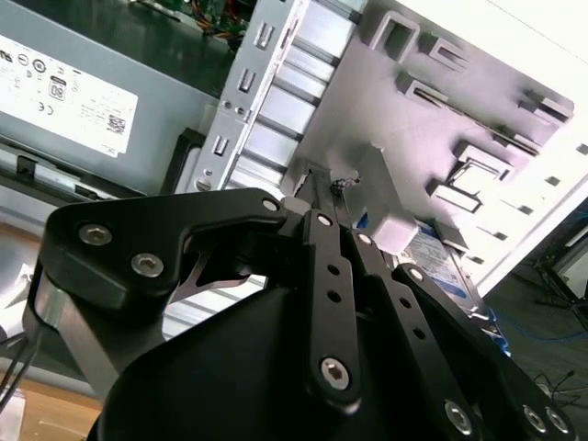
Tell me the distance between the camera and the surface at column 327, row 221. Give it in cm. Round it.
12

How far apart are the surface at column 369, row 65 and the surface at column 122, row 326 in real space, point to point, in cm? Round it.
31

What depth would a depth sensor at the camera report for the surface at column 531, row 399, in cm? Round it.
8

depth of the surface at column 514, row 158
Give it in cm. Round it.
36

How far does the camera sit from the surface at column 387, row 21, in cm? Round it.
27

Need depth of the surface at column 122, row 326 from the camera. Give it in cm. Round it.
7

Give me the direct distance from the surface at column 491, row 28 to the surface at column 327, row 221. Give it in cm. Round it.
29

